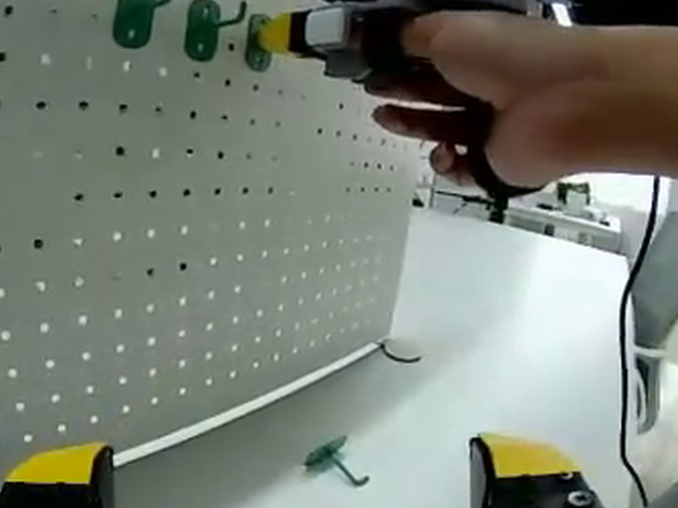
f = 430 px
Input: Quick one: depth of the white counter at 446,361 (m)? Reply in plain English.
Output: The estimated depth of the white counter at 446,361 from the camera is 0.53 meters.
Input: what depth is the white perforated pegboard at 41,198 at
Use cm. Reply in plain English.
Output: The distance between the lens and the white perforated pegboard at 41,198 is 19 centimeters.
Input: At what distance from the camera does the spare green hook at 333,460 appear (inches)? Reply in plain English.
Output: The spare green hook at 333,460 appears at a camera distance of 13 inches.
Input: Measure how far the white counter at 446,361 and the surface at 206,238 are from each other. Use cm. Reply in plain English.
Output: Going straight from the white counter at 446,361 to the surface at 206,238 covers 37 centimeters.
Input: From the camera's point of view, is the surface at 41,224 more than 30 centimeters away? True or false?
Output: False
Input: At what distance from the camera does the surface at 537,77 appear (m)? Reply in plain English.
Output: From the lens, the surface at 537,77 is about 0.14 meters away.
